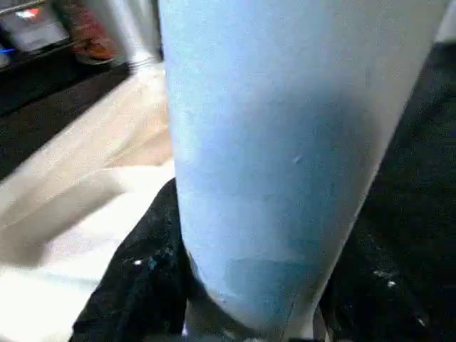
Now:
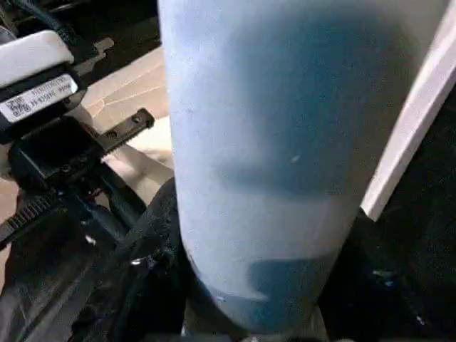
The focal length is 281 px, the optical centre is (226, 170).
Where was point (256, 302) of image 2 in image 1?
moved
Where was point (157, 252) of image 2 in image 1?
on the gripper
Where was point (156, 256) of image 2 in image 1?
on the gripper
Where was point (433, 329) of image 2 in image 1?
on the gripper
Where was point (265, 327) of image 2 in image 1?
moved
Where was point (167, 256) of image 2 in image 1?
on the gripper
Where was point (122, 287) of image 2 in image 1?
on the gripper
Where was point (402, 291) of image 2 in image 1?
on the gripper
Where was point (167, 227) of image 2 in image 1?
on the gripper
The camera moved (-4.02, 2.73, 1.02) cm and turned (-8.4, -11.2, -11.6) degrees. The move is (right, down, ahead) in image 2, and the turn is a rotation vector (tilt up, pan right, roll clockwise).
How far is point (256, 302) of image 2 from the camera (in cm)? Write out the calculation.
Same point in image 1: it moved, so can't triangulate
Depth by eye ≈ 6.7 cm
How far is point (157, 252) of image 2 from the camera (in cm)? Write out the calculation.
Same point in image 1: it moves with the camera, so can't triangulate
Depth by eye ≈ 6.6 cm
